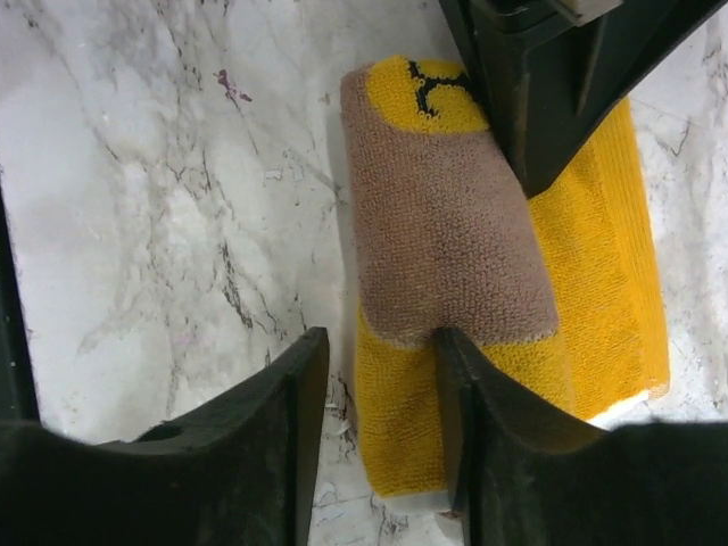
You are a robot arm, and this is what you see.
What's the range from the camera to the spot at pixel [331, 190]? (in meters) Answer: 0.180 m or so.
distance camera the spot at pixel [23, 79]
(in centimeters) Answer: That's 17.0 cm.
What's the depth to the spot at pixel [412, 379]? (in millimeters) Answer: Somewhere near 147 mm.
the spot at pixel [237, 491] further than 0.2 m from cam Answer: No
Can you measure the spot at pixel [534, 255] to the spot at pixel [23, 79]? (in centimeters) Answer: Somewhere around 17.5 cm.
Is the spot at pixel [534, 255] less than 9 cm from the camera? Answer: No
